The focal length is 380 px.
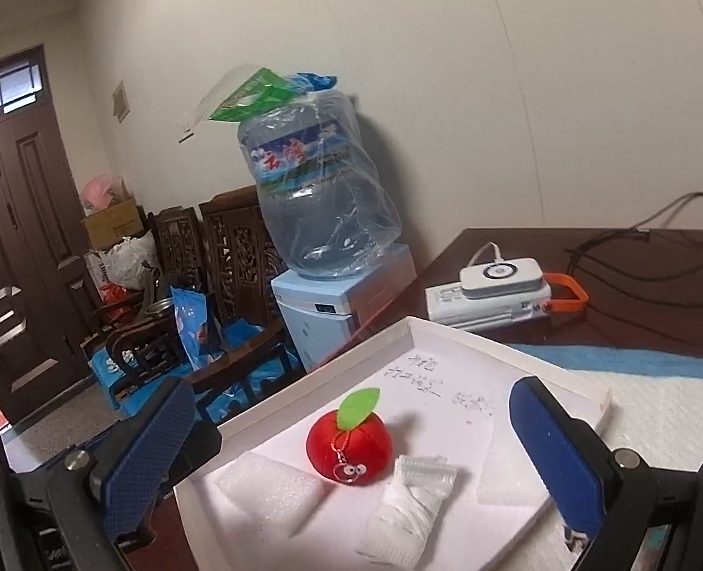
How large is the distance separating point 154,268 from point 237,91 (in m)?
1.17

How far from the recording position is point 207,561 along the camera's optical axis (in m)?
0.21

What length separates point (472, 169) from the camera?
0.73 m

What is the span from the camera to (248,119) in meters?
0.70

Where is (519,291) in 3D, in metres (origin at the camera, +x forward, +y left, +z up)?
(0.395, -0.189, -0.008)

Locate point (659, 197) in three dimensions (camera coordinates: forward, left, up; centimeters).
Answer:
(49.5, -55.7, 15.0)

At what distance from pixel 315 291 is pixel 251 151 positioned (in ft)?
1.07

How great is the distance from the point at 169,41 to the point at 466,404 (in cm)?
162.7

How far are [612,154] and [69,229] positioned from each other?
2.98 metres

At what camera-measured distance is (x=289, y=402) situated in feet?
1.19

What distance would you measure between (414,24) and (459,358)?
2.181 feet

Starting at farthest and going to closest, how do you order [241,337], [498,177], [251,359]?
1. [241,337]
2. [251,359]
3. [498,177]

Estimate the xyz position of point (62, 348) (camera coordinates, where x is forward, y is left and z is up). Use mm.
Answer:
(2177, 2158, -500)

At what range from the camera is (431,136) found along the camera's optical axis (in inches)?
29.49

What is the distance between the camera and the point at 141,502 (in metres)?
0.07

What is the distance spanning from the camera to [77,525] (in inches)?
1.73

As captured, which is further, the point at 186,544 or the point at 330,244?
the point at 330,244

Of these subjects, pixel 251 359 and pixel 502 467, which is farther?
pixel 251 359

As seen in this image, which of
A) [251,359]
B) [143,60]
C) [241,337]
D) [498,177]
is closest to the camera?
[498,177]

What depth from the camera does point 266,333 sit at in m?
1.01

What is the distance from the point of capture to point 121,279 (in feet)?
5.90

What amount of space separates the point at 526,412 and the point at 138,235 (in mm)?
2420

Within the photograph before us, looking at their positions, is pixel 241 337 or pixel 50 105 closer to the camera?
pixel 241 337
